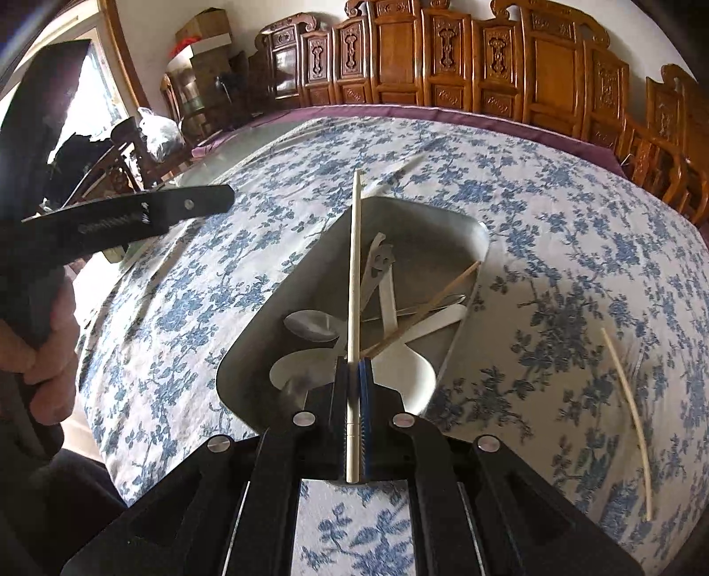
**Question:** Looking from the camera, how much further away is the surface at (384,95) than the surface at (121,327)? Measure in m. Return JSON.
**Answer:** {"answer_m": 0.757}

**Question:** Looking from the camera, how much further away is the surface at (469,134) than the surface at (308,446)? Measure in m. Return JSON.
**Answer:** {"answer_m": 0.368}

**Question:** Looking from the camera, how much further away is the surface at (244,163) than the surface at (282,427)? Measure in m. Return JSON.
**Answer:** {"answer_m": 0.437}

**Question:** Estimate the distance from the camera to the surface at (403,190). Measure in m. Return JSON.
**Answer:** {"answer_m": 0.330}

